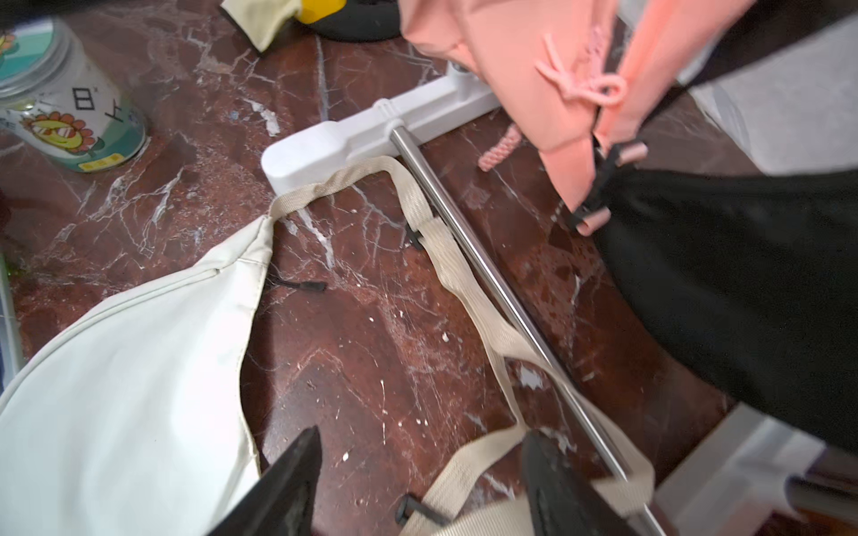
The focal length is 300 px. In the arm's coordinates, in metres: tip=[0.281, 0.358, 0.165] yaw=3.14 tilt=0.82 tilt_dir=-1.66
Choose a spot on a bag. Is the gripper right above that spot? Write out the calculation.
Bag: pixel (129, 451)
Spot straight below the gripper: (402, 410)
Error right in the picture ≈ -0.182 m
Error up in the picture ≈ -0.022 m
Picture right, in the arm's axes = (cos(yaw), sin(yaw)) = (cos(3.14), sin(3.14)) = (-1.000, 0.002)
Picture up, in the arm's axes = (-sin(yaw), cos(yaw)) = (-0.002, -1.000)
Move = error right × picture right + error up × picture up = -0.182 × (-1.000, 0.002) + (-0.022) × (-0.002, -1.000) = (0.182, 0.022) m
Goal = tip + move = (0.281, 0.358) + (0.182, 0.022) = (0.463, 0.380) m
Length of the move = √(0.182² + 0.022²) = 0.183 m
Lined up (within 0.02 m)? 0.183 ≥ 0.02, so no
